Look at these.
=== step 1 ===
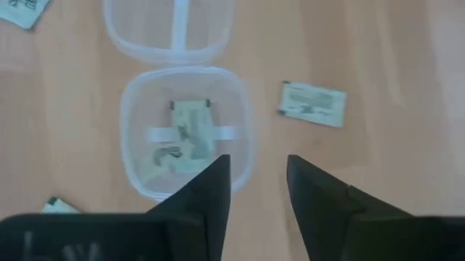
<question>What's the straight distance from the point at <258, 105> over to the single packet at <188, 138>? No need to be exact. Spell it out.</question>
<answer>seventy-one millimetres</answer>
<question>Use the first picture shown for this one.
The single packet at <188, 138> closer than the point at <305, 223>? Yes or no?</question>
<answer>no</answer>
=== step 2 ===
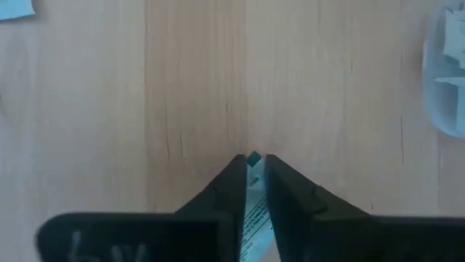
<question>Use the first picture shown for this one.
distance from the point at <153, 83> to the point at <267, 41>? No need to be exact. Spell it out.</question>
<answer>one hundred fifteen millimetres</answer>
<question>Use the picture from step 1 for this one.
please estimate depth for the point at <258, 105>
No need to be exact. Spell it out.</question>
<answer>two hundred eighteen millimetres</answer>
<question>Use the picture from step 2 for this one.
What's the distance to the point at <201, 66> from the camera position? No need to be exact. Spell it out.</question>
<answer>one hundred seven millimetres</answer>
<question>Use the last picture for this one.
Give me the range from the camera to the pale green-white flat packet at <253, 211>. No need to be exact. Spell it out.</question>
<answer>one hundred four millimetres</answer>
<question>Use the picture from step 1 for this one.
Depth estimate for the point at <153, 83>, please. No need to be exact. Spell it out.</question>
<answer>two hundred three millimetres</answer>
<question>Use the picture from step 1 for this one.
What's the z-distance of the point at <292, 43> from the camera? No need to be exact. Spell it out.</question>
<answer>two hundred twenty-eight millimetres</answer>
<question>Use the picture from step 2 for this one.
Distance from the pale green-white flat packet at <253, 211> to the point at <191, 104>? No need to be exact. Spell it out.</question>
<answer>fifty-five millimetres</answer>
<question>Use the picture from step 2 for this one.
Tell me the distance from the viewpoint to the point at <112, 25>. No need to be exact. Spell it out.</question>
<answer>one hundred six millimetres</answer>
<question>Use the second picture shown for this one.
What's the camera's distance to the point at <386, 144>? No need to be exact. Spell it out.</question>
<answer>one hundred ten millimetres</answer>
